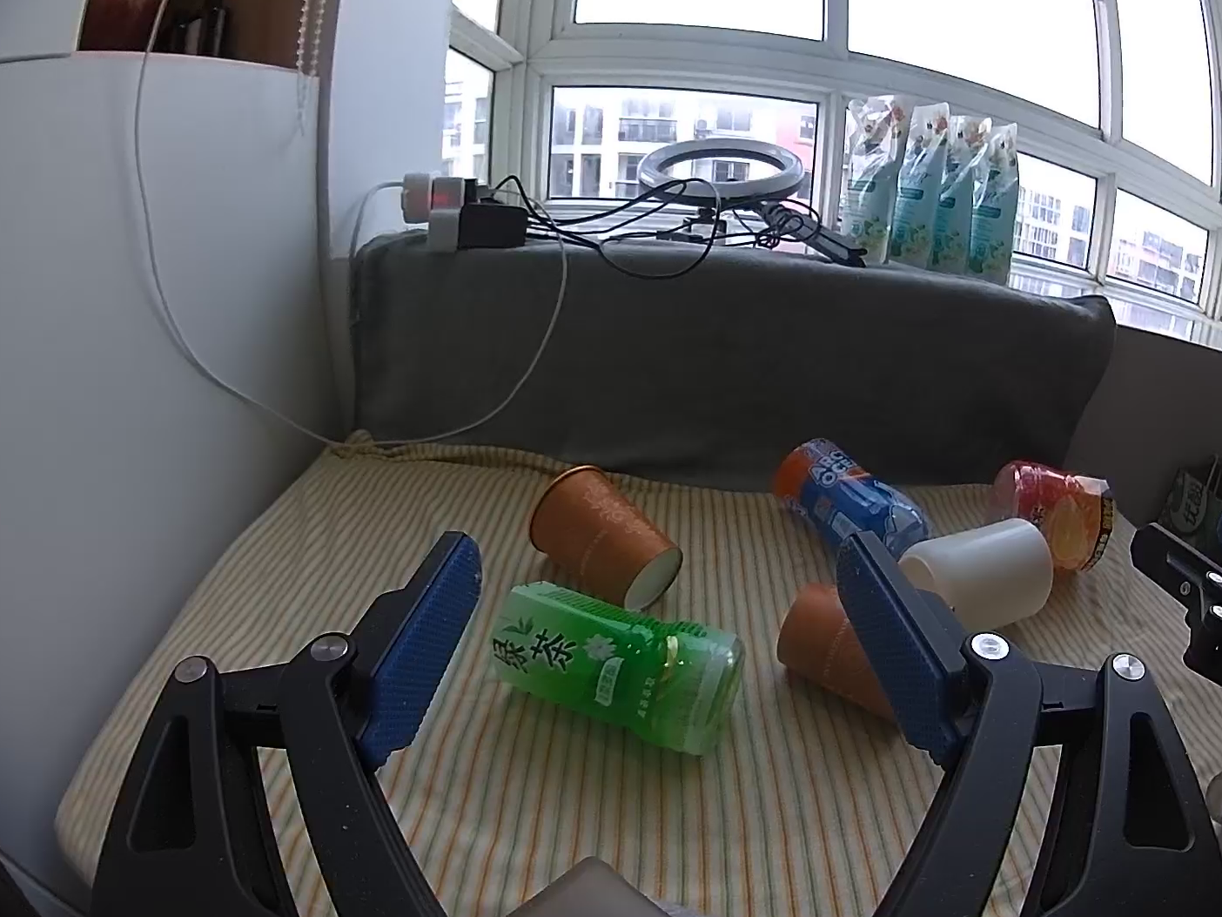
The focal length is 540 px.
If the robot was trying to centre the white cup near (990, 575), did its aim overshoot to the left?
Answer:
Yes.
If the white cup near (990, 575) and the red-orange cup near (618, 559) swapped places, would the white cup near (990, 575) end up farther left in the picture?
Answer:
Yes.
